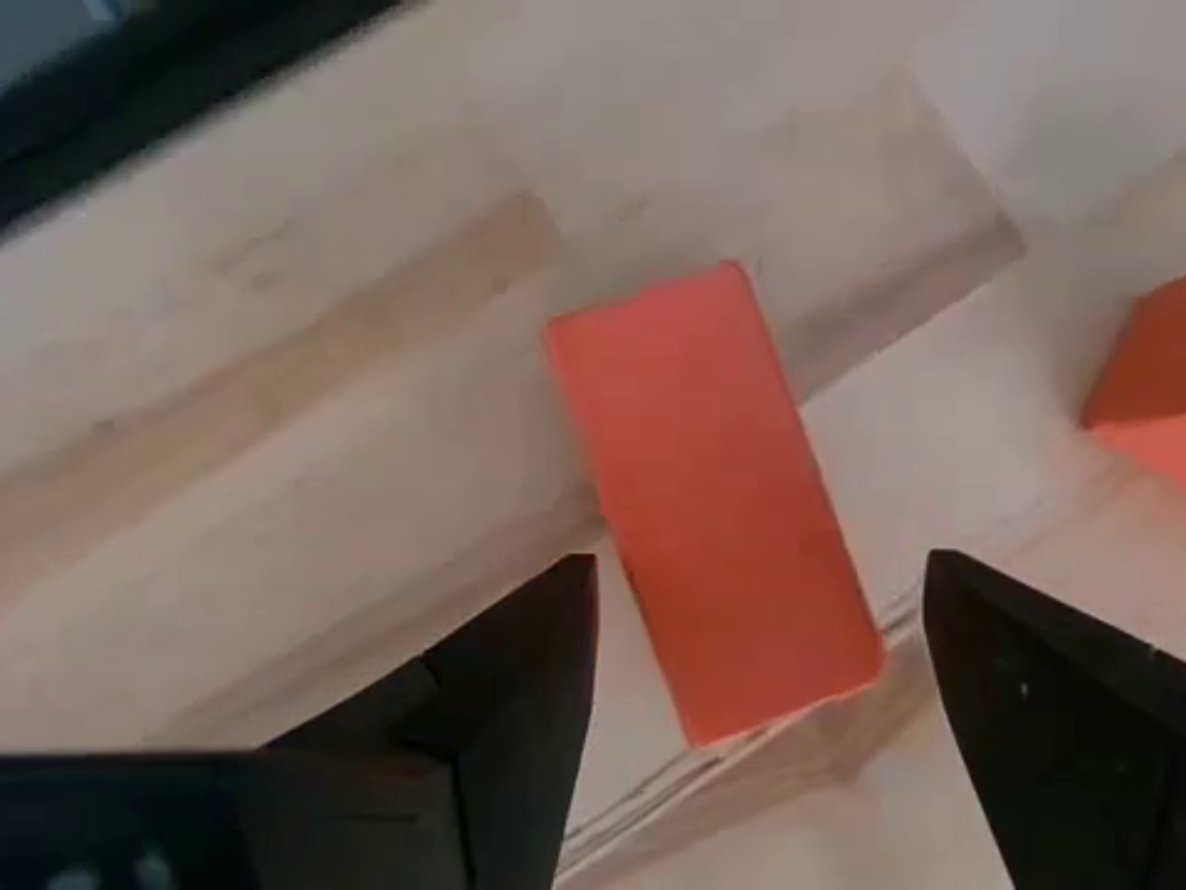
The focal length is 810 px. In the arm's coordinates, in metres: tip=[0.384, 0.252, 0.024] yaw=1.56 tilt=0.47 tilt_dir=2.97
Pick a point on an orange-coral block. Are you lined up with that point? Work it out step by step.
Orange-coral block: pixel (710, 503)
Going straight down, the gripper lands at: (768, 583)
Offset right in the image ≈ -0.008 m
Offset up in the image ≈ 0.011 m
Image right, in the arm's axes = (cos(yaw), sin(yaw)) = (cos(1.56), sin(1.56)) = (0.011, 1.000)
Image up, in the arm's axes = (-sin(yaw), cos(yaw)) = (-1.000, 0.011)
Move = offset right · image right + offset up · image up = -0.008 · (0.011, 1.000) + 0.011 · (-1.000, 0.011) = (-0.011, -0.008) m
Target = tip + move = (0.384, 0.252) + (-0.011, -0.008) = (0.373, 0.244) m
Length of the move = √((-0.011)² + (-0.008)²) = 0.014 m
Lined up (within 0.02 m)? 0.014 < 0.02, so yes
